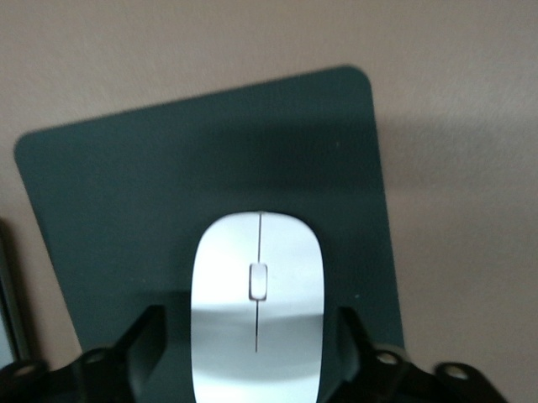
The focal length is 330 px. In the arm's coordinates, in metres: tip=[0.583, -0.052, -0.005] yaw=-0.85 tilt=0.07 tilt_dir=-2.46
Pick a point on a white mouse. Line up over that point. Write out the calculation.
White mouse: at (257, 302)
Going straight down, the gripper lands at: (251, 328)
Gap right in the image ≈ 0.005 m
Gap up in the image ≈ 0.026 m
Image right, in the arm's axes = (cos(yaw), sin(yaw)) = (cos(-0.85), sin(-0.85)) = (0.660, -0.751)
Image up, in the arm's axes = (-sin(yaw), cos(yaw)) = (0.751, 0.660)
Move = gap right × image right + gap up × image up = 0.005 × (0.660, -0.751) + 0.026 × (0.751, 0.660) = (0.023, 0.013) m
New position = tip + move = (0.583, -0.052) + (0.023, 0.013) = (0.606, -0.039) m
Length of the move = √(0.023² + 0.013²) = 0.026 m
Lined up already (within 0.02 m)? 0.026 ≥ 0.02, so no
